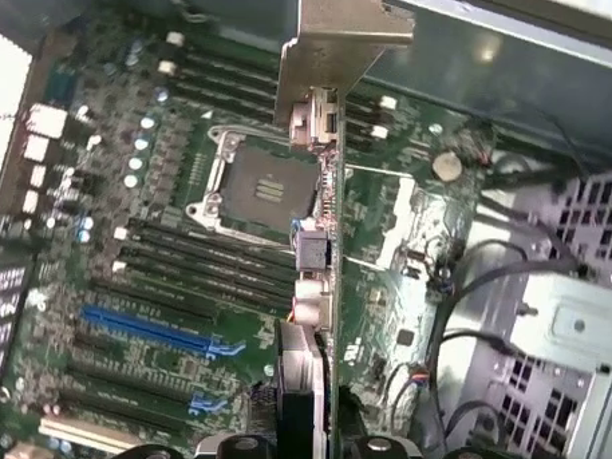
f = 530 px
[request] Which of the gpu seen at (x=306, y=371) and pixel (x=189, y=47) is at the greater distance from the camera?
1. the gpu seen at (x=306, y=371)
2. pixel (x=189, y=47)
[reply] 2. pixel (x=189, y=47)
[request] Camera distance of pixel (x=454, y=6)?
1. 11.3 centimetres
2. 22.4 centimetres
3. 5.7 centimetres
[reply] 2. 22.4 centimetres
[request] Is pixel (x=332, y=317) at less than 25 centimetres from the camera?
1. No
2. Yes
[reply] 2. Yes
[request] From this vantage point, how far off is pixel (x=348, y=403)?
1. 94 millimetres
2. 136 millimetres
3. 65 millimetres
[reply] 2. 136 millimetres
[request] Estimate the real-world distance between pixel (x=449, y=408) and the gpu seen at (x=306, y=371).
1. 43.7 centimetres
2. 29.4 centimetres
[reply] 2. 29.4 centimetres
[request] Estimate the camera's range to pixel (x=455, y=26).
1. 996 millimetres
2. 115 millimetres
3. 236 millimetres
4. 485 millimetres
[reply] 3. 236 millimetres
